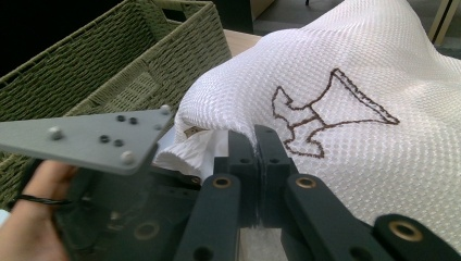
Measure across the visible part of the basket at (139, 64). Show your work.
Actual span ≈ 36.3 cm
Edges: (25, 63), (229, 50)
Span in the image = √((229 − 25)² + (63 − 50)²) = 204 px
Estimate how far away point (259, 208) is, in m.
0.082
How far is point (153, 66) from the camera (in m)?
0.331
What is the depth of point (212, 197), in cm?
6.2
